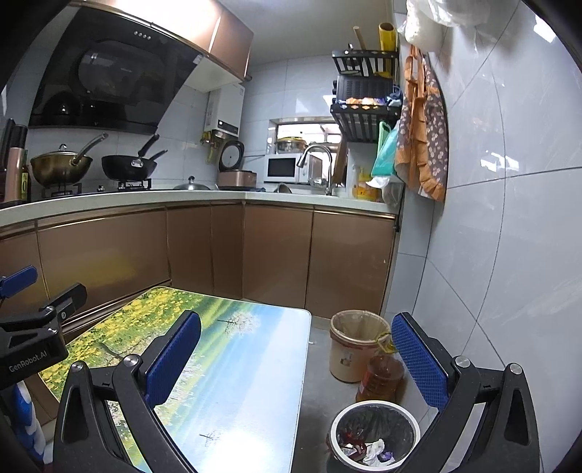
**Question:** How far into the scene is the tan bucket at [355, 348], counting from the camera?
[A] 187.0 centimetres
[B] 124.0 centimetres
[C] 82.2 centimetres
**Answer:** C

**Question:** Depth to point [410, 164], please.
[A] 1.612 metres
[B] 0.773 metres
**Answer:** B

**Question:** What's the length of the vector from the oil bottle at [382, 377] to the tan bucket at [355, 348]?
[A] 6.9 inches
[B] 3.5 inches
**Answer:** A

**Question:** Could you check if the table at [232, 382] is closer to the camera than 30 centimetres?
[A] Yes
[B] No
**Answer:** B

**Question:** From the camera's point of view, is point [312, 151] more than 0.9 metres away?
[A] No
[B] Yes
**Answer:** B

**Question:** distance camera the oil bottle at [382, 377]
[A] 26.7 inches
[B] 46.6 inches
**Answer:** A

